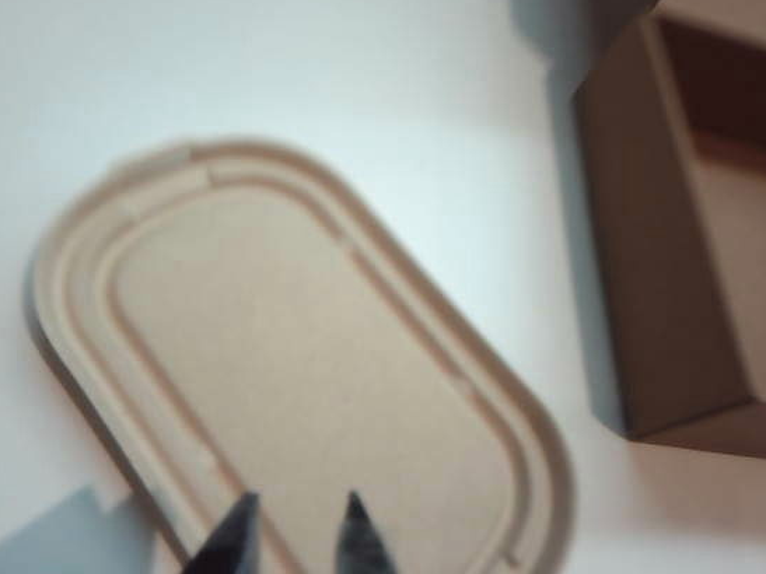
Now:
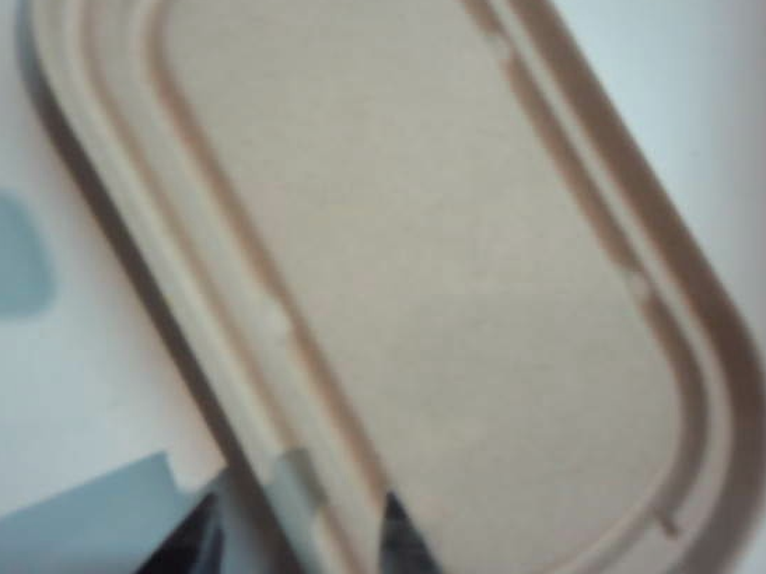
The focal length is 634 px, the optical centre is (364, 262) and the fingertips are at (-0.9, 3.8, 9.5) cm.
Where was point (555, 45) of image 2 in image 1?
[381, 236]
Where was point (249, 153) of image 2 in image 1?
[179, 350]
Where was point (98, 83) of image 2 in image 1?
[76, 325]
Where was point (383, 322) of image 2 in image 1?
[279, 446]
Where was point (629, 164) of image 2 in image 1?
[443, 305]
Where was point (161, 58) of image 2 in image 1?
[116, 301]
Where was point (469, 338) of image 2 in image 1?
[343, 445]
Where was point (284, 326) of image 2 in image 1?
[211, 461]
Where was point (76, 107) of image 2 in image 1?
[63, 342]
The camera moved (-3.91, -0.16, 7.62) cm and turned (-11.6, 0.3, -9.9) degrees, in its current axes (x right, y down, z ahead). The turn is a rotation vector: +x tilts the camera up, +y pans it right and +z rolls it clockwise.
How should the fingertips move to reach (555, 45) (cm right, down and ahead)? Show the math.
In image 1: (381, 236)
Lens distortion: small
Without the rotation = (381, 236) rotated by (11.6, -0.3, 9.9) degrees = (394, 108)
Disparity in x = 394 - 555 = -161 px
Pixels from centre = 394 - 364 = 30 px
Depth = (focal length · move right - pixels from centre · move ahead) / disparity = (634 · (-3.91) - 30 · 7.62) / (-161) = (-2478.94 - 228.6) / (-161) = -2707.54 / (-161) = 16.8 cm
Right of the camera = (x - centre x) · depth / focal length = (555 - 364) · 16.8 / 634 = 5.1 cm
Down from the camera = (y - centre y) · depth / focal length = (45 - 262) · 16.8 / 634 = -5.8 cm
From the fingertips = (right, down, depth) - fingertips = (5.1, -5.8, 16.8) - (-0.9, 3.8, 9.5) = (6.0, -9.6, 7.3) cm
Would the fingertips close on that exact spot? no
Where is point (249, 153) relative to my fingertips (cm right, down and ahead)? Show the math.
In image 1: (179, 350)
Lens distortion: small
Without the rotation = (179, 350) rotated by (11.6, -0.3, 9.9) degrees = (175, 188)
Disparity in x = 175 - 249 = -74 px
Pixels from centre = 175 - 364 = -189 px
Depth = (focal length · move right - pixels from centre · move ahead) / disparity = (634 · (-3.91) - (-189) · 7.62) / (-74) = (-2478.94 - (-1440.18)) / (-74) = -1038.76 / (-74) = 14.0 cm
Right of the camera = (x - centre x) · depth / focal length = (249 - 364) · 14.0 / 634 = -2.5 cm
Down from the camera = (y - centre y) · depth / focal length = (153 - 262) · 14.0 / 634 = -2.4 cm
From the fingertips = (right, down, depth) - fingertips = (-2.5, -2.4, 14.0) - (-0.9, 3.8, 9.5) = (-1.6, -6.2, 4.5) cm
Would the fingertips close on that exact spot? no
